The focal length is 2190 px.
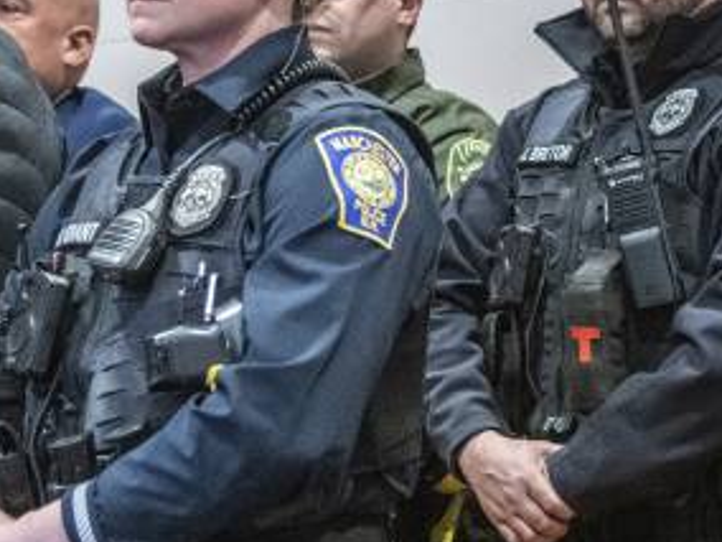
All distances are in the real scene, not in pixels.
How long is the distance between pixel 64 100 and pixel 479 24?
1.01 m

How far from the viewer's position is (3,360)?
240cm

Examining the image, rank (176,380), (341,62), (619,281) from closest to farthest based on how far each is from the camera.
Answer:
(176,380), (619,281), (341,62)

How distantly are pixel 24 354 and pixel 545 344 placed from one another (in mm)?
971

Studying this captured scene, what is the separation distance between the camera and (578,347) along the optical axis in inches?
117

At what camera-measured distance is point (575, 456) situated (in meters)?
2.86

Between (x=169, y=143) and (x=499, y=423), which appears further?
(x=499, y=423)

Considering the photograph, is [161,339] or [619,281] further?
[619,281]

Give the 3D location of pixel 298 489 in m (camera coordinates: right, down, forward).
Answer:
(-0.06, 0.21, 2.13)

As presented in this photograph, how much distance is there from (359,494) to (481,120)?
1.86 m

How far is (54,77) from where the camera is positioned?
4645mm

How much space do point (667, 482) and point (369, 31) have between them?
1476 millimetres

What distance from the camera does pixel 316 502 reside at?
2166 mm

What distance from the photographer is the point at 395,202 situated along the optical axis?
224 cm

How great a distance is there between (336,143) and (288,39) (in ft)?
0.73

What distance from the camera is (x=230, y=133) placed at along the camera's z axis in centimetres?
236

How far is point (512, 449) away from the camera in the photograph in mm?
2956

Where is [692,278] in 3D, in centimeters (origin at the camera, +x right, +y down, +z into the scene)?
(45, 1, 297)

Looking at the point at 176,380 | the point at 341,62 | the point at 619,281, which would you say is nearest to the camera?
the point at 176,380

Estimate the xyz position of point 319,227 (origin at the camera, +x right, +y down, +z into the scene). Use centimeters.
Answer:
(-4, -4, 220)

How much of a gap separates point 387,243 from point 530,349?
0.93 meters

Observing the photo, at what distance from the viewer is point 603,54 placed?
10.5 ft
